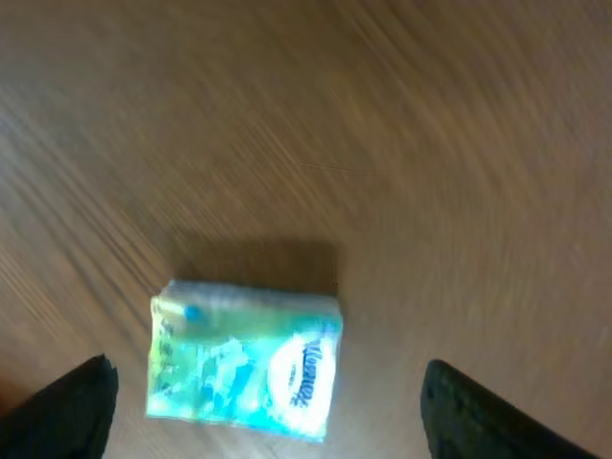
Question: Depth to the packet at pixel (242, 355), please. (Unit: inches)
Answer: 6.2 in

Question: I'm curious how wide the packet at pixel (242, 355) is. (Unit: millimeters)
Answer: 71 mm

